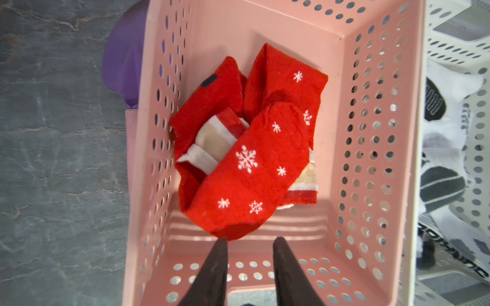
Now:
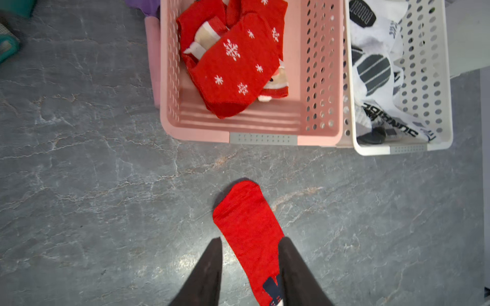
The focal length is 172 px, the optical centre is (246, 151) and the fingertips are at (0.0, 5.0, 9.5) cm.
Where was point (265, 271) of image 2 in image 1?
out of view
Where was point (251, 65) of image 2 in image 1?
[271, 170]
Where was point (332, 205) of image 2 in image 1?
out of view
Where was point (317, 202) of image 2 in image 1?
out of view
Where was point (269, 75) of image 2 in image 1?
[294, 178]
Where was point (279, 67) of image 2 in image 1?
[307, 164]
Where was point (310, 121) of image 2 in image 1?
[343, 241]
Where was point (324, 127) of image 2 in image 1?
[366, 271]
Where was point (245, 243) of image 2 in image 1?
out of view
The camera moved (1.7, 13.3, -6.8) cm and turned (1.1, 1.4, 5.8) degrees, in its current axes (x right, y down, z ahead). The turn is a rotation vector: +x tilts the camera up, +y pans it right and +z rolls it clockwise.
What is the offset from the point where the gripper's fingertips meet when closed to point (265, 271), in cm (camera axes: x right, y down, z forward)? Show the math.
In image 1: out of view, so can't triangulate
Depth by eye: about 26.8 cm
Right of the camera: about 2.9 cm
Down from the camera: about 17.6 cm
Offset = (right, down, depth) - fingertips = (2.9, 17.6, 26.8) - (0.0, 5.0, 9.5) = (2.9, 12.6, 17.3) cm
Between the fingers? no
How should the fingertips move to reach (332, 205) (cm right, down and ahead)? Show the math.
In image 1: out of view, so can't triangulate
Depth by eye: about 30.9 cm
Right of the camera: about 15.4 cm
Down from the camera: about 9.2 cm
Offset = (right, down, depth) - fingertips = (15.4, 9.2, 30.9) - (0.0, 5.0, 9.5) = (15.4, 4.2, 21.4) cm
Between the fingers? no
